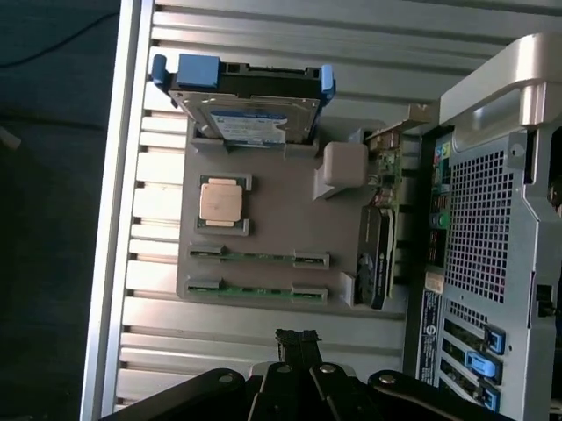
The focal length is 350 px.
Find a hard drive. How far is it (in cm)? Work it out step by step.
Location: (241, 104)
Edges: (170, 96), (322, 108)
Apparent span = √((322 − 170)² + (108 − 96)²) = 152 px
Real span ≈ 10.5 cm
Depth = focal length × real span / apparent span = 350 × 10.5 / 152 = 24.2 cm
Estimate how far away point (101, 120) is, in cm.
123.9
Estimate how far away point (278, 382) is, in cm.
9.6
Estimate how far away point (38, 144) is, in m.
1.24
